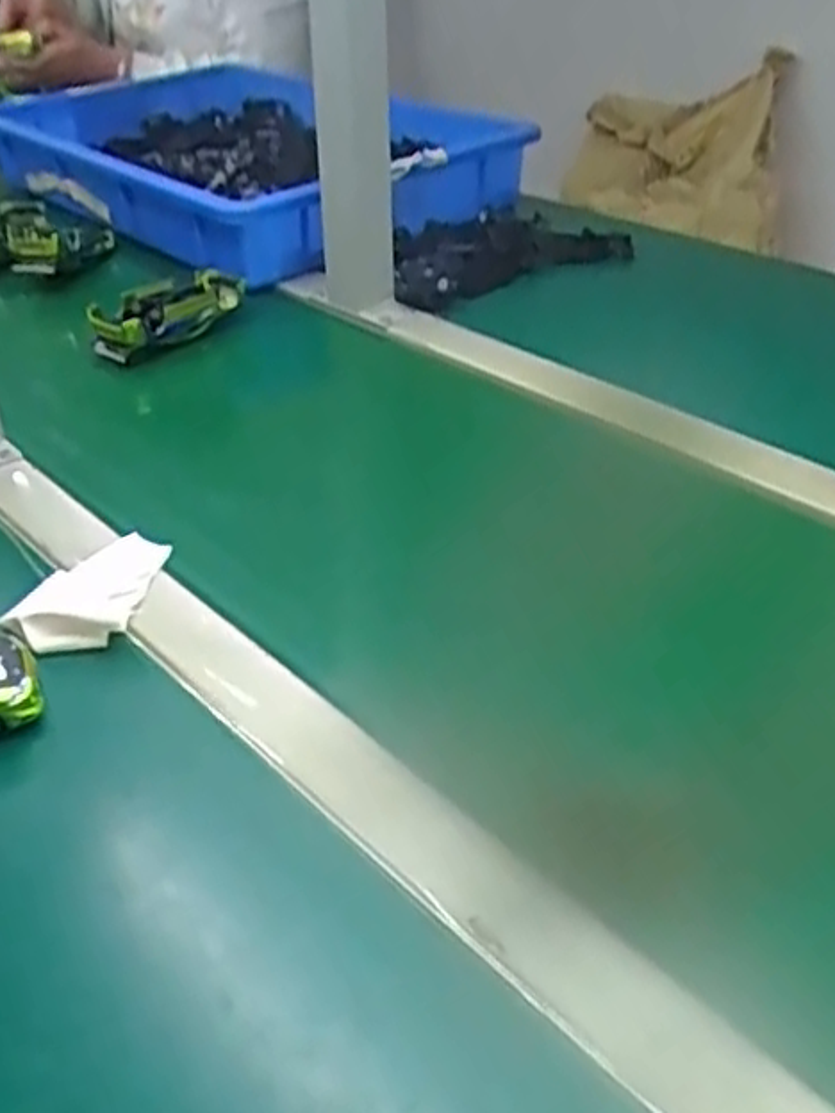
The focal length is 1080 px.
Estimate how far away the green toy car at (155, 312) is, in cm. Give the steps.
Endpoints: (92, 341), (244, 287)
Physical span: about 12.8 cm
Span in pixels = sqrt((244 - 92)^2 + (341 - 287)^2) = 161 px
Distance from the camera = focal length * physical span / span in pixels = 1080 * 12.8 / 161 = 85.9 cm
